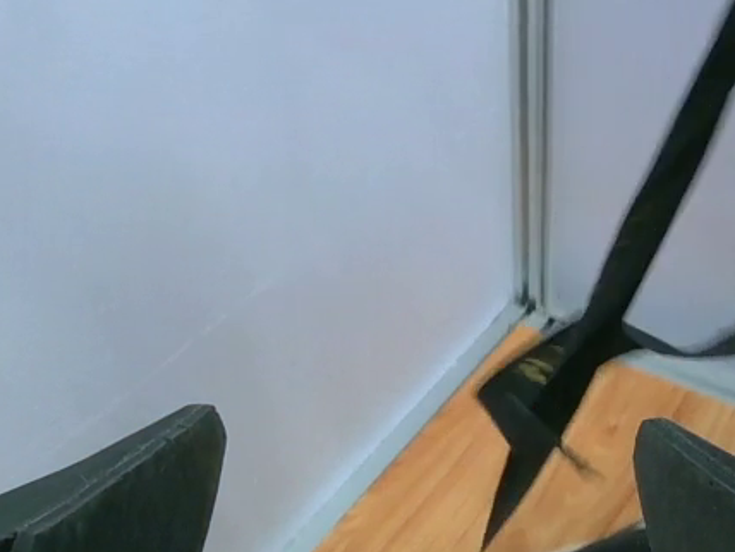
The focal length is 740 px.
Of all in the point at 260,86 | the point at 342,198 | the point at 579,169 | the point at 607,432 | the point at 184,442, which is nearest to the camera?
the point at 184,442

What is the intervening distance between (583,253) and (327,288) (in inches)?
13.63

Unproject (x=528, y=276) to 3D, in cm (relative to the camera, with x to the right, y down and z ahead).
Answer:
(18.7, 0.1, 85.1)

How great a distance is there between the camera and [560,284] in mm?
852

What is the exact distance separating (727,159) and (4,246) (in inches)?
22.60

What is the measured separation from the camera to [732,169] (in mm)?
649

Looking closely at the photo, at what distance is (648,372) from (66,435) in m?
0.54

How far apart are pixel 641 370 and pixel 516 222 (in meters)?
0.21

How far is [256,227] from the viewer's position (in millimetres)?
515

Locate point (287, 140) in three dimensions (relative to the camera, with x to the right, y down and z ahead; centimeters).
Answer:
(-5.3, -9.1, 51.5)

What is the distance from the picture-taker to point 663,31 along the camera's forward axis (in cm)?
62.8

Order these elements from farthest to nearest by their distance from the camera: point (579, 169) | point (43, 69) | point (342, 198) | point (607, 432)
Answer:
point (579, 169)
point (607, 432)
point (342, 198)
point (43, 69)

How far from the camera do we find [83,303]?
0.42 m

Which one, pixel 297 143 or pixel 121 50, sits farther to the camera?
pixel 297 143

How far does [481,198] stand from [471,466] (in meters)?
0.26

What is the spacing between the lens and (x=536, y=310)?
86.0cm

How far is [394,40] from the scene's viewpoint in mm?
572

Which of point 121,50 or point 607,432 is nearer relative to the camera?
point 121,50

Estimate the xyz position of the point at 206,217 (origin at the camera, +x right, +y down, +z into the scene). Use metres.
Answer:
(-0.100, -0.036, 0.478)

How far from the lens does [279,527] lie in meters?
0.62

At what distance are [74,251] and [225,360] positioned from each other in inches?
5.68

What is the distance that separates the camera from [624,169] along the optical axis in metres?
0.72

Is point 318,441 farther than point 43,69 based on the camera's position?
Yes
